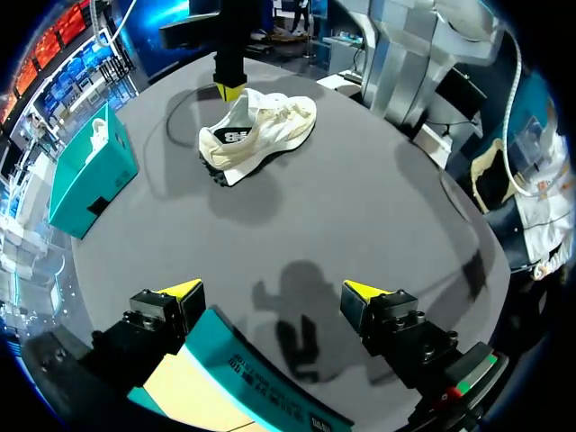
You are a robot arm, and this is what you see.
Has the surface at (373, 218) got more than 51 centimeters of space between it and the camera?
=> No.
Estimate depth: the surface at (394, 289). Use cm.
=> 27.7 centimeters.
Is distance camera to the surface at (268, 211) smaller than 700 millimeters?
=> Yes.
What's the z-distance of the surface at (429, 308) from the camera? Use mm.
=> 254 millimeters.
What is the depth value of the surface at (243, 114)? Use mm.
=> 328 millimeters.
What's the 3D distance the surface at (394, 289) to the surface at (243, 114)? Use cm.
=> 43.0 centimeters.
